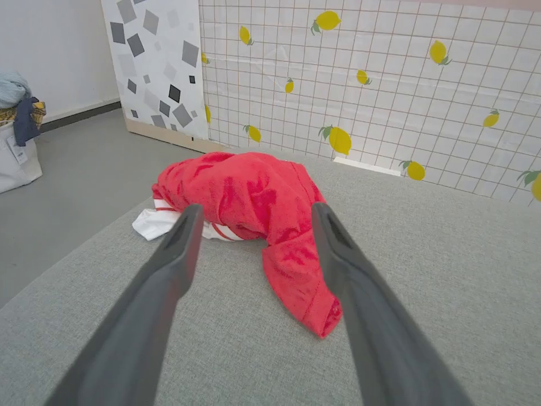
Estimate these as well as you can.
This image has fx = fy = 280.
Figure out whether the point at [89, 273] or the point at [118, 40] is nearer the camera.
The point at [89, 273] is the nearer one.

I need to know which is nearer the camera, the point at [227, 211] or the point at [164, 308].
The point at [164, 308], it seems.

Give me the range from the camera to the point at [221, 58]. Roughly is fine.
Roughly 40 in from the viewpoint.

